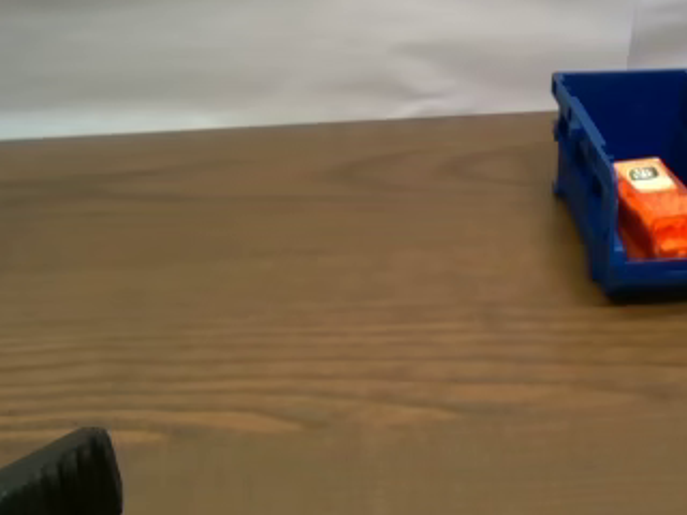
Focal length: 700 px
camera range to the spot at pixel (x=441, y=449) = 31.1 centimeters.
larger camera distance the spot at pixel (x=247, y=267) or the spot at pixel (x=20, y=440) = The spot at pixel (x=247, y=267).
distance camera to the spot at pixel (x=509, y=310) = 38.3 centimeters.
the spot at pixel (x=288, y=443) z distance from camera = 32.5 centimeters.
closest between the spot at pixel (x=63, y=428) and the spot at pixel (x=492, y=91) = The spot at pixel (x=63, y=428).
